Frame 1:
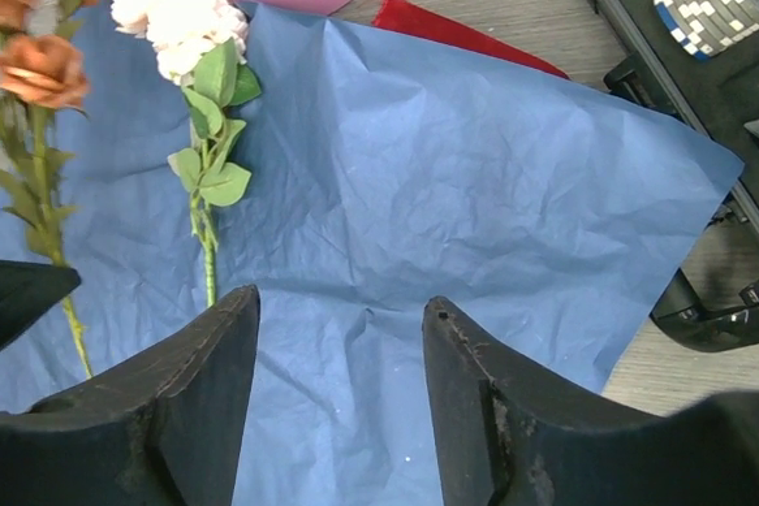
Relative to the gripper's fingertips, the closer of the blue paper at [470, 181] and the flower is the blue paper.
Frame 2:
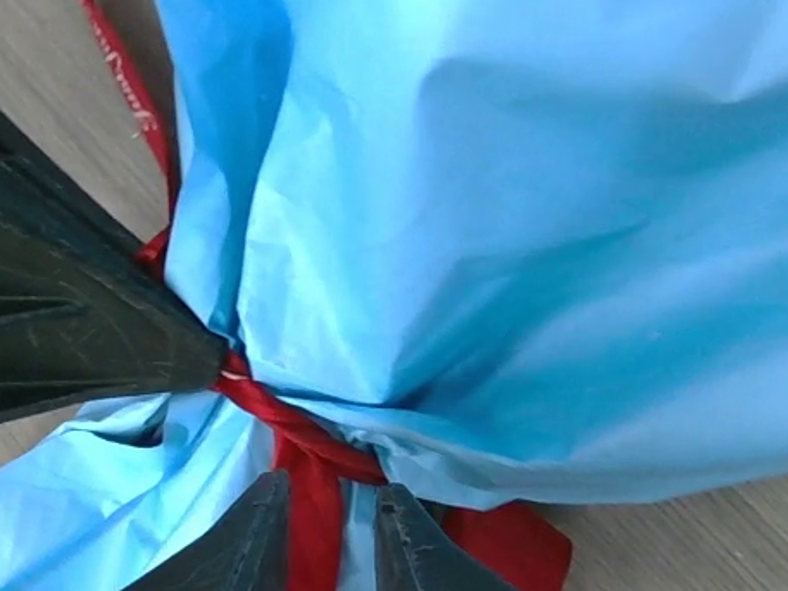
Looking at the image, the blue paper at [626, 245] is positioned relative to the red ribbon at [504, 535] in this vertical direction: up.
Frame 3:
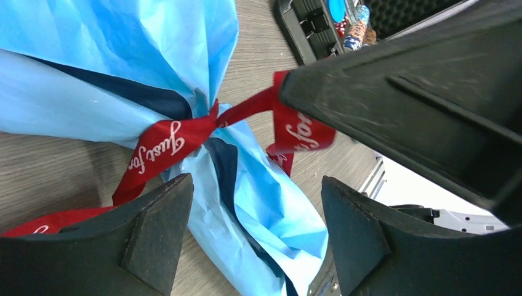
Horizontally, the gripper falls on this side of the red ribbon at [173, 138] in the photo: right
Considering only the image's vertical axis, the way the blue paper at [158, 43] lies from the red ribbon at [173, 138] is up.
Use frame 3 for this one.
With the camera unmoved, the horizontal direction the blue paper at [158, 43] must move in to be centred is right.
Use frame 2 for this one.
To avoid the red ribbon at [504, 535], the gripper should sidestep left.
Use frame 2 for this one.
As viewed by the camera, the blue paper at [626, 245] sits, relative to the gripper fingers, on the right.
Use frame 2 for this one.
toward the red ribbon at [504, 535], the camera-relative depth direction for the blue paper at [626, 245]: farther
